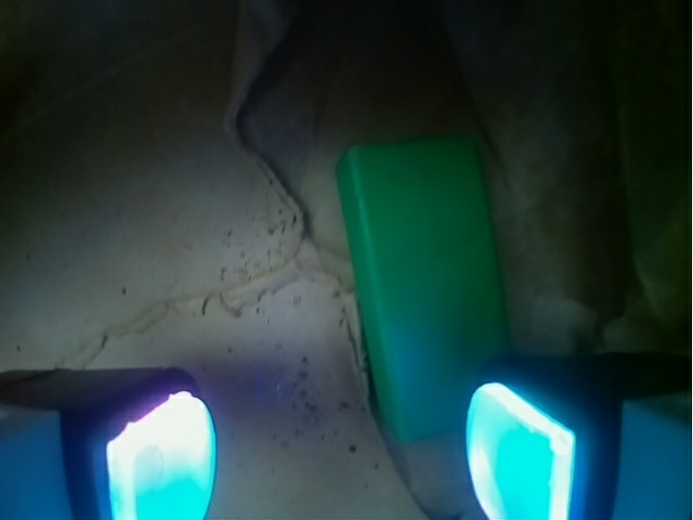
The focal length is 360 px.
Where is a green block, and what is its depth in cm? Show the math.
Pixel: (415, 206)
Opposite edges: (404, 143), (453, 427)
Size in pixels = √((453 − 404)² + (427 − 143)²) = 288 px
Actual size ≈ 6.1 cm
Distance from the camera = focal length × actual size / size in pixels = 360 × 6.1 / 288 = 7.6 cm
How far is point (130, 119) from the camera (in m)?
0.09
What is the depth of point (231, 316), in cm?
9.3
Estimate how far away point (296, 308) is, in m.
0.09
